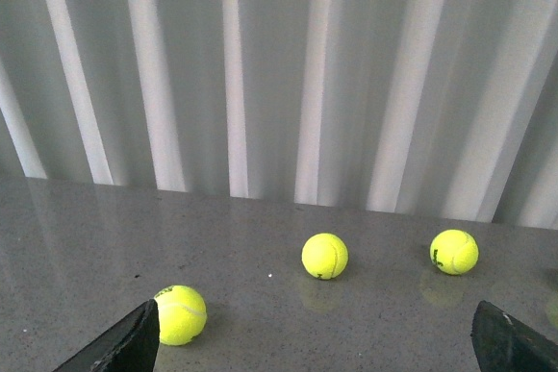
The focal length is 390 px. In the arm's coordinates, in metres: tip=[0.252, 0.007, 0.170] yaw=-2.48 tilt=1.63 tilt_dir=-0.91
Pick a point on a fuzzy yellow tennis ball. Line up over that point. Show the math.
Fuzzy yellow tennis ball: at (323, 252)
Where the gripper would land: below the picture
Gap right in the picture ≈ 0.063 m
Gap up in the picture ≈ 0.388 m
Picture right, in the arm's axes = (cos(yaw), sin(yaw)) = (cos(-2.48), sin(-2.48)) = (-0.789, -0.614)
Picture up, in the arm's axes = (-sin(yaw), cos(yaw)) = (0.614, -0.789)
Move = gap right × picture right + gap up × picture up = 0.063 × (-0.789, -0.614) + 0.388 × (0.614, -0.789) = (0.189, -0.345) m
Goal = tip + move = (0.252, 0.007) + (0.189, -0.345) = (0.441, -0.338) m
Distance to move = √(0.189² + (-0.345)²) = 0.393 m
Lined up to begin with (within 0.02 m)? 0.393 ≥ 0.02, so no
